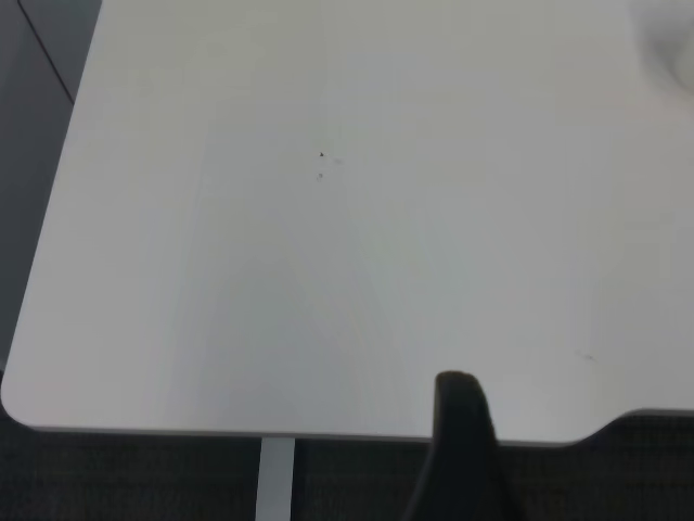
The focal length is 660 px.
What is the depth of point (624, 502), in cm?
123.0
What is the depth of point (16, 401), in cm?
45.6
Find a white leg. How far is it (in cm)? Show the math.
Location: (275, 472)
Opposite edges: (258, 478), (292, 480)
Size in pixels = sqrt((292 - 258)^2 + (480 - 478)^2) = 34 px
Real size ≈ 6.2 cm
Depth = focal length * real size / size in pixels = 660 * 6.2 / 34 = 120.4 cm
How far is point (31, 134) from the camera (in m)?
0.95
